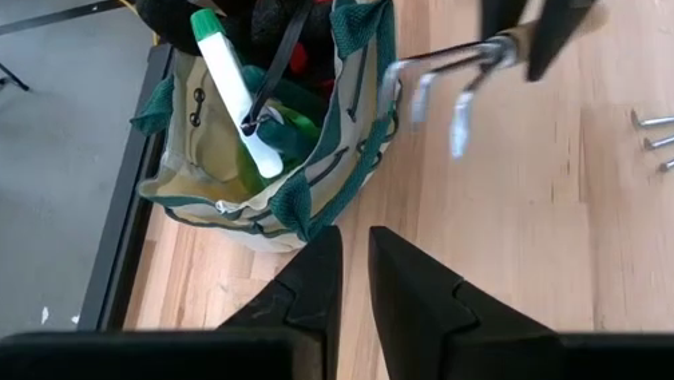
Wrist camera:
Find the distance between the spray bottle at (236, 88) and the camera. [cm]
21.4
Between point (665, 113) and point (30, 75), which is nearer the lens?
point (665, 113)
I want to know how far point (392, 272) is from the spray bottle at (236, 88). [cm]
15.9
Figure out whether point (551, 291) or point (392, 272) is nearer the camera.
point (392, 272)
Between point (300, 280) and point (23, 105), which is further from where the shot was taken?
point (23, 105)
What depth would a depth sensor at the camera report for point (67, 309)? [cm]
157.9
